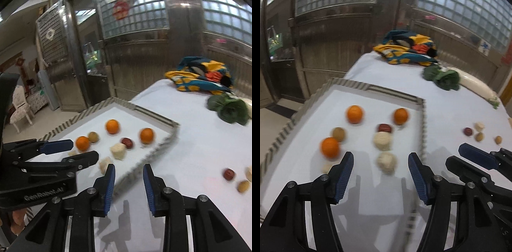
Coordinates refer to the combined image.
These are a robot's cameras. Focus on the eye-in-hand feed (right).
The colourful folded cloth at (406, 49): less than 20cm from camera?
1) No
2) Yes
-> 1
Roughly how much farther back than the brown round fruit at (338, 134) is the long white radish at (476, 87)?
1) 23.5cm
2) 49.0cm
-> 1
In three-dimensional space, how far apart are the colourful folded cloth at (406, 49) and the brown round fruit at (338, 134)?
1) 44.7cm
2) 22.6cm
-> 1
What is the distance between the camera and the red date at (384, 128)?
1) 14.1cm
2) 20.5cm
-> 2
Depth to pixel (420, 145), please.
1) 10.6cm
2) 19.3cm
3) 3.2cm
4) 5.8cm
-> 2
